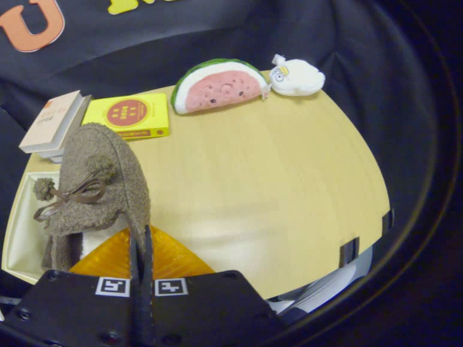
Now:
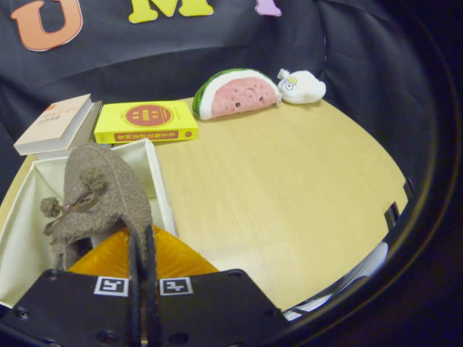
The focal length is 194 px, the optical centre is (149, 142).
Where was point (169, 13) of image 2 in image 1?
[150, 0]
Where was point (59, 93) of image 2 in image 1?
[57, 87]
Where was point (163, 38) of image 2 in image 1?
[147, 26]
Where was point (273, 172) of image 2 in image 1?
[228, 178]
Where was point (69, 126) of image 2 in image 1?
[58, 128]
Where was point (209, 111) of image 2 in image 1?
[183, 107]
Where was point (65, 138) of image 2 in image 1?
[55, 141]
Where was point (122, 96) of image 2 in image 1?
[113, 84]
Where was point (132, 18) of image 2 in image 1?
[111, 10]
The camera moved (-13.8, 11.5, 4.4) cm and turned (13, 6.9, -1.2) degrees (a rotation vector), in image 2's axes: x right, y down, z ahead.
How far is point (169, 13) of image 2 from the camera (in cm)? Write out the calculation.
Same point in image 1: (150, 0)
Lens distortion: too large to triangulate
Depth by eye ~ 60.3 cm
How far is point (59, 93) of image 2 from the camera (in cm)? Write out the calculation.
Same point in image 1: (57, 87)
Lens distortion: too large to triangulate
Depth by eye ~ 77.0 cm
